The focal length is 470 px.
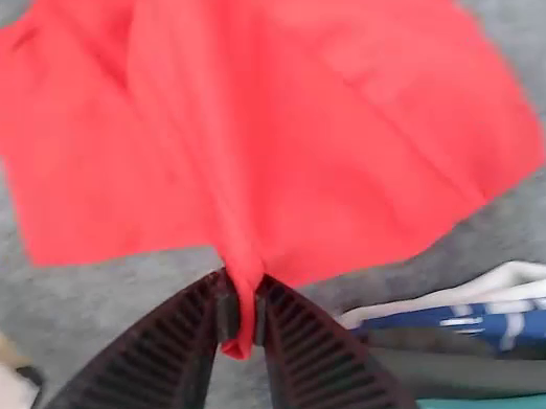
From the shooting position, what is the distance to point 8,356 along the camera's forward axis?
25.9 cm

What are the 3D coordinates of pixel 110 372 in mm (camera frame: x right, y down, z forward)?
(-31, 32, 89)

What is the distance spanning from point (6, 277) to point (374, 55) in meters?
0.209

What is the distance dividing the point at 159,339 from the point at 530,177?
23.2 centimetres

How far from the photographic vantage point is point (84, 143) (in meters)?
0.208

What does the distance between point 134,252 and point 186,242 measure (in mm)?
26

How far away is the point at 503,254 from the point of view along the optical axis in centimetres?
27.2

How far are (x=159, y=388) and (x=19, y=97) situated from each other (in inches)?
6.35

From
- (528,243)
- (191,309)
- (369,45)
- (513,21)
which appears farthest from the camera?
(528,243)

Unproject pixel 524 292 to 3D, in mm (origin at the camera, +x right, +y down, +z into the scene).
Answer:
(138, 48, 257)

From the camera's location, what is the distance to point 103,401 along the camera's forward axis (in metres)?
0.084

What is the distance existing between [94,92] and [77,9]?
1.26 inches

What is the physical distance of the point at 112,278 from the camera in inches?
9.85

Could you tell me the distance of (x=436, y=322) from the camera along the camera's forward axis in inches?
9.51

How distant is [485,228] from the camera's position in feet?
0.868

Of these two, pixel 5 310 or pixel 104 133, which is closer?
pixel 104 133

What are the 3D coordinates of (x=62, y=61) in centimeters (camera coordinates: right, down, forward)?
(-8.7, -5.9, 19.6)

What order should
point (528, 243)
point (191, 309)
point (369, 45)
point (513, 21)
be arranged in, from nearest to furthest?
point (191, 309) < point (369, 45) < point (513, 21) < point (528, 243)

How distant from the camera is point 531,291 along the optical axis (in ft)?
0.845

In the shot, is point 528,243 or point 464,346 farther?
point 528,243

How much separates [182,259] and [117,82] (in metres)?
0.098

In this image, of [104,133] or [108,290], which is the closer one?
[104,133]

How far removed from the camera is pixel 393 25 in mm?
193
